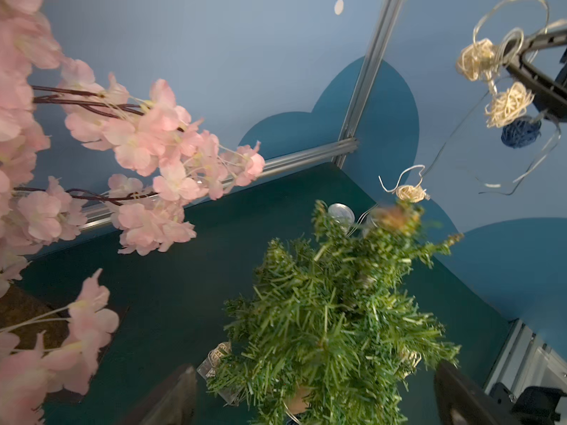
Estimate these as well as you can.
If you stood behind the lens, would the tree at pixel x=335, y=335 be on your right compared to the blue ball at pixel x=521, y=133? no
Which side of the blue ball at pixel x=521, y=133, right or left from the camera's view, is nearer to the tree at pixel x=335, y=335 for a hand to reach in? left
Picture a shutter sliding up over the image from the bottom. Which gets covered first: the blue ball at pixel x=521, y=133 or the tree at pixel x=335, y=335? the tree
